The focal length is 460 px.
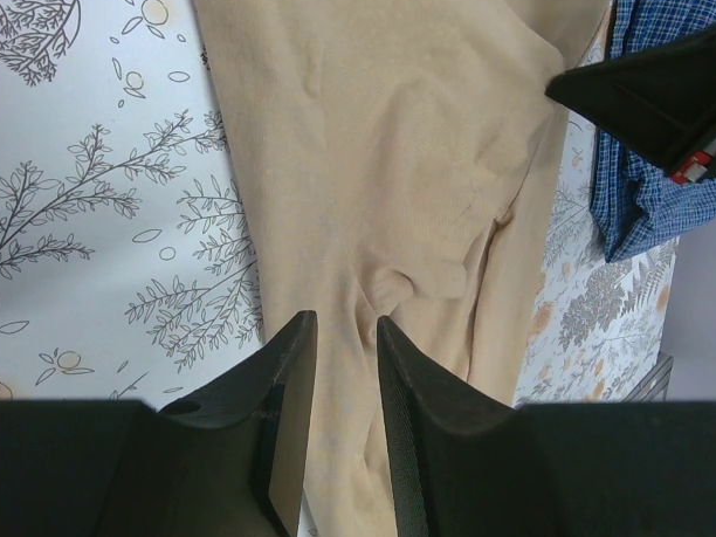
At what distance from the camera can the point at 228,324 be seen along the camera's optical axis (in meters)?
0.215

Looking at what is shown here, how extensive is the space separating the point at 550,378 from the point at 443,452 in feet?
1.525

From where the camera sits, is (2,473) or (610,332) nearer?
(2,473)

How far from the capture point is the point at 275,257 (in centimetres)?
21.5

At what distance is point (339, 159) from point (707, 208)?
0.490 meters

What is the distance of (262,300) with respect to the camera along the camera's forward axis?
21.9cm

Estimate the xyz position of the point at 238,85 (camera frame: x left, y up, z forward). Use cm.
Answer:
(5.0, 7.5, 18.8)

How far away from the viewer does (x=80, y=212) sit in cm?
16.4

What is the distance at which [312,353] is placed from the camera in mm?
138

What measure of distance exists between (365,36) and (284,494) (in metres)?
0.207

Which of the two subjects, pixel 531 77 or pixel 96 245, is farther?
pixel 531 77

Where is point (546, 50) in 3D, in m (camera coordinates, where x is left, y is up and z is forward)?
(-0.115, 0.133, 0.279)

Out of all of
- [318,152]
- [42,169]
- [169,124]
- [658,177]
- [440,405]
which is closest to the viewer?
[440,405]

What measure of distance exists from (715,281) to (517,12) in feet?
1.775

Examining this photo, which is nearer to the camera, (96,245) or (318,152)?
(96,245)

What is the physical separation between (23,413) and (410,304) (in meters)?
0.265

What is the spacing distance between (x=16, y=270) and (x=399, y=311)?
0.644 ft

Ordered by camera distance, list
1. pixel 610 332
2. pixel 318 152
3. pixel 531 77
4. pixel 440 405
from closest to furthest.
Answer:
1. pixel 440 405
2. pixel 318 152
3. pixel 531 77
4. pixel 610 332

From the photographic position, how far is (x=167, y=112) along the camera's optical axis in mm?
174

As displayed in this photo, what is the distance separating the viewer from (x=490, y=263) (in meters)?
0.330

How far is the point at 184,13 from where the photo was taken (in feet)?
0.554

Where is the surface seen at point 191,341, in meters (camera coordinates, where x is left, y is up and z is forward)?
(0.075, -0.033, 0.205)

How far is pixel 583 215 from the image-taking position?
1.366ft
